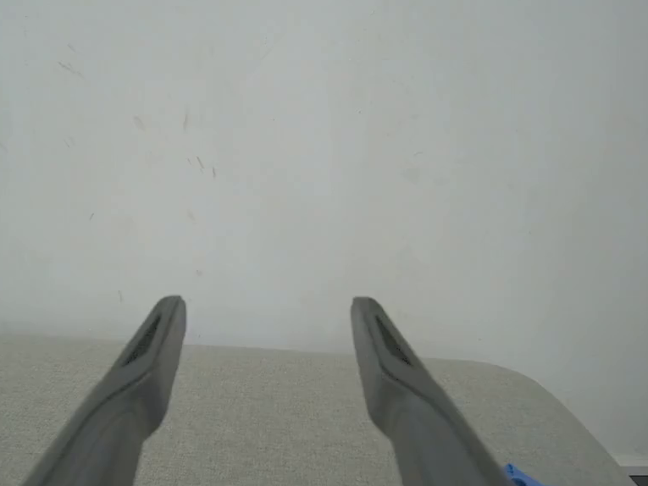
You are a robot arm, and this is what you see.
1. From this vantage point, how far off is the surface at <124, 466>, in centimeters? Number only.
6.5
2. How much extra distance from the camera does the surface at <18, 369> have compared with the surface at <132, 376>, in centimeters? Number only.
31.8
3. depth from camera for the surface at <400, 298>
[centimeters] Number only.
63.8
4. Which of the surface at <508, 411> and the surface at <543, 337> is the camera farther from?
surface at <543, 337>
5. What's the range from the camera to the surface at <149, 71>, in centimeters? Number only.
52.9
